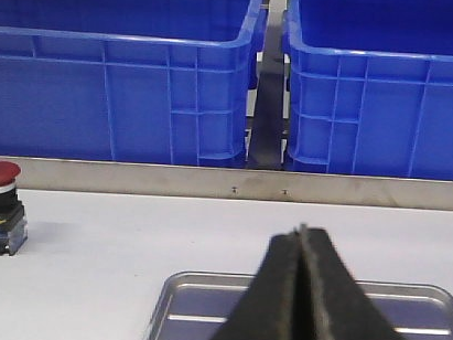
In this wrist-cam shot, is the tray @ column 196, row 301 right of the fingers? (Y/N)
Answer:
N
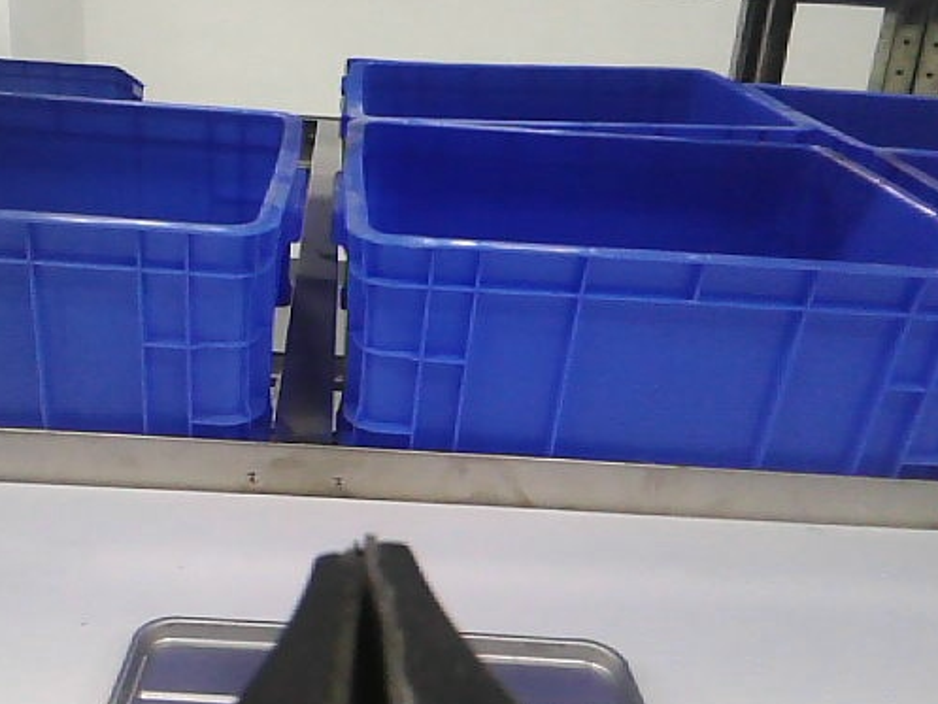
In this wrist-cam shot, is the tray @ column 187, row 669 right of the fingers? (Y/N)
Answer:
N
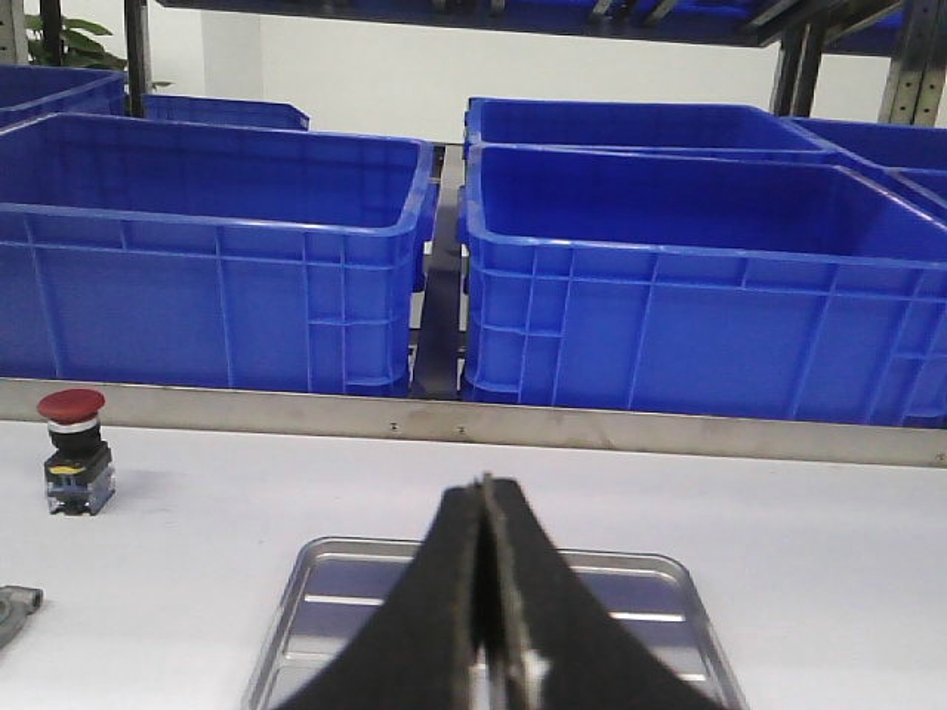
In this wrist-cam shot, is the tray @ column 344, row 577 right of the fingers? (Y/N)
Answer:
N
